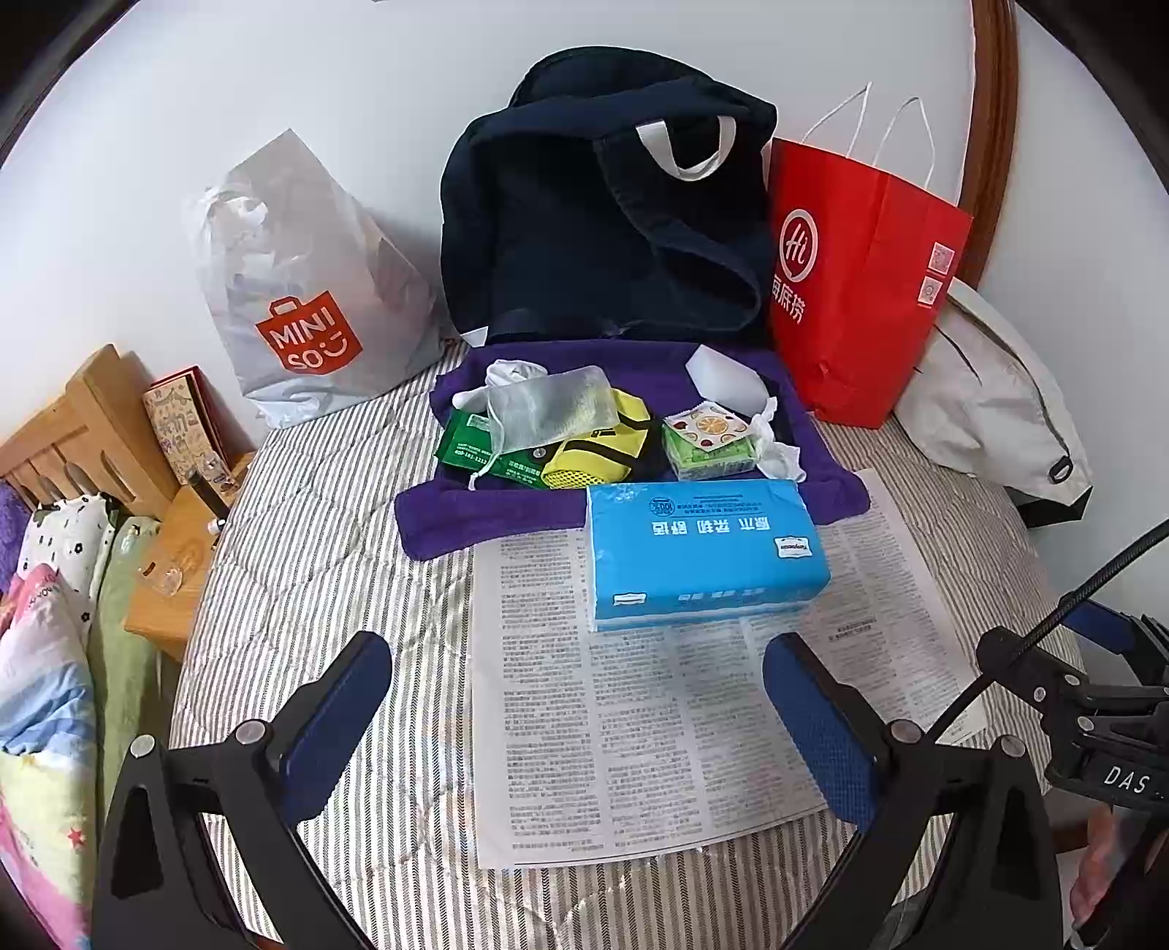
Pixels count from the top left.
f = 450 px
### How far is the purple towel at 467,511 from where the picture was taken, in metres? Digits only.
0.322

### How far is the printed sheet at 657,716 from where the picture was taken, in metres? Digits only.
0.255

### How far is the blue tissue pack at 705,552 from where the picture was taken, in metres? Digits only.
0.263

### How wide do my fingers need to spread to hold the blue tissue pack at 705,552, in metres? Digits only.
0.092

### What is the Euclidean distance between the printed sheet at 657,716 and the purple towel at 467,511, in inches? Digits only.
7.6

